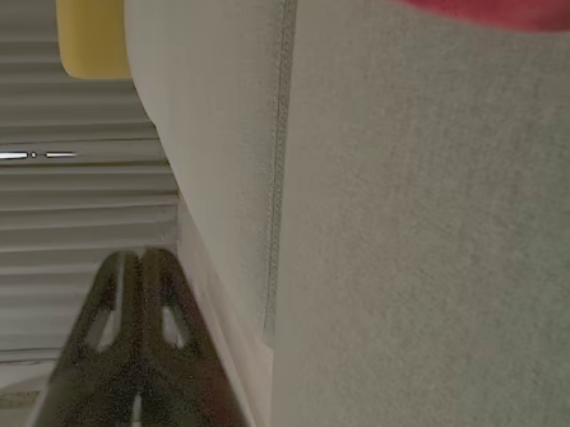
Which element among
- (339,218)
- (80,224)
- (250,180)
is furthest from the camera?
(80,224)

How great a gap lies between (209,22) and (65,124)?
309.8cm

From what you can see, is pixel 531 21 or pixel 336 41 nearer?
pixel 531 21

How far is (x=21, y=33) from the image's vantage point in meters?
3.289

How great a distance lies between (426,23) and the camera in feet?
0.747

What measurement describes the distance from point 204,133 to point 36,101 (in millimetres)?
3060

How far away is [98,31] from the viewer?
2603mm

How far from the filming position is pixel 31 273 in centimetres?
379.9

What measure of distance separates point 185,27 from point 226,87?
24.7cm

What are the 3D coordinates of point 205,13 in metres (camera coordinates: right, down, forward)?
(-0.090, -0.230, 0.722)

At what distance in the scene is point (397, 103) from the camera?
249 millimetres

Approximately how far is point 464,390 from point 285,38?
40.3cm

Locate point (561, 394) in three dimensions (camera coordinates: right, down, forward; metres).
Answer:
(0.067, 0.045, 0.175)

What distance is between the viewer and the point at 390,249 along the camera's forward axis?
0.831 feet

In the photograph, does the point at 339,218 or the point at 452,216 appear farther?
the point at 339,218

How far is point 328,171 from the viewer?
0.319 m

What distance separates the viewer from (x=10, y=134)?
11.367 ft

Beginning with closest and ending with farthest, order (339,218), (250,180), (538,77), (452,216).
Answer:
(538,77) < (452,216) < (339,218) < (250,180)

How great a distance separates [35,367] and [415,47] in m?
4.241

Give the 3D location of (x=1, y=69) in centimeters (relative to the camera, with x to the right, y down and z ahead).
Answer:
(-158.5, -82.8, 332.6)

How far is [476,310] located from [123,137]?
3.627m

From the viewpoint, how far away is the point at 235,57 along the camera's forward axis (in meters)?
0.620
